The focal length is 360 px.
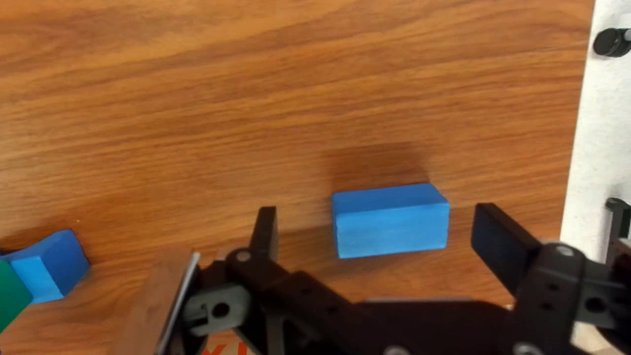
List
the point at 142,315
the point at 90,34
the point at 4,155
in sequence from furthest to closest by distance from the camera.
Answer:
the point at 4,155 > the point at 90,34 > the point at 142,315

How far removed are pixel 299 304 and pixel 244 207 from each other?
0.137m

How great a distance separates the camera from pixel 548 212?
225 mm

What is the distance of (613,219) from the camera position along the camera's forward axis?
3.558 ft

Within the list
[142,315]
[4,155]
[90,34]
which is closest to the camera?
[142,315]

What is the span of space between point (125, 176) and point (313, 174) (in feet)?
0.354

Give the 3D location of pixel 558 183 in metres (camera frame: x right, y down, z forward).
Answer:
(0.145, 0.003, 0.218)

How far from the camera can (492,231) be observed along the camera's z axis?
0.142m

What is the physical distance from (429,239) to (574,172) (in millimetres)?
1099

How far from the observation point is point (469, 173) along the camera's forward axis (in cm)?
21.3

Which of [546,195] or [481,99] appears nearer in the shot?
[481,99]

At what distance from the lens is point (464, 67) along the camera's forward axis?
0.622 ft

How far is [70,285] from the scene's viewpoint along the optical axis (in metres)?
0.209

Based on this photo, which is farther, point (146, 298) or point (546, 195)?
point (546, 195)

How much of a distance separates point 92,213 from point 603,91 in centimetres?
118.5

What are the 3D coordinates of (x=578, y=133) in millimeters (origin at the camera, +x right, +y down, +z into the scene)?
(722, -125, 1003)

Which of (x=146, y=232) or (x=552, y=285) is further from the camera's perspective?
(x=146, y=232)

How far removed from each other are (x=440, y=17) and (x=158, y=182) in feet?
0.578

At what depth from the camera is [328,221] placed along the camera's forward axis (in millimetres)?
223

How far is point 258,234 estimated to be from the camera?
13.0cm

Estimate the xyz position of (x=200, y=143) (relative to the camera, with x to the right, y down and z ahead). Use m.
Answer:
(-0.065, -0.020, 0.201)

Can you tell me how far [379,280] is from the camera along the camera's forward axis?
0.241m

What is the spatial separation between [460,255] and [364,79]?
0.131 metres
